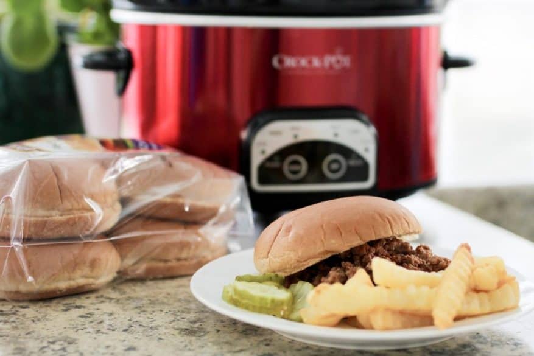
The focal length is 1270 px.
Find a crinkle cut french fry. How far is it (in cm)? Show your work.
Position in the image: (369, 299)
Edges: (309, 297), (433, 299)
Size in pixels = √((433 - 309)² + (299 - 297)²) = 124 px
True size ≈ 6.9 cm
Depth = focal length × true size / size in pixels = 1270 × 6.9 / 124 = 70.7 cm
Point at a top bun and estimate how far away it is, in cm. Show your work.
Position in the image: (328, 231)
Edges: (254, 253), (408, 210)
Size in pixels = √((408 - 254)² + (253 - 210)²) = 160 px
True size ≈ 9.7 cm
Depth = focal length × true size / size in pixels = 1270 × 9.7 / 160 = 77.0 cm
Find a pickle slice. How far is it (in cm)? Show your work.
Position in the image: (259, 297)
Edges: (223, 291), (291, 304)
Size in pixels = √((291 - 223)² + (304 - 291)²) = 69 px
True size ≈ 4.1 cm
Depth = focal length × true size / size in pixels = 1270 × 4.1 / 69 = 75.5 cm
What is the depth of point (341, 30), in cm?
97.8
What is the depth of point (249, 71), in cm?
97.8
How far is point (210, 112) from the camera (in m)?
0.99
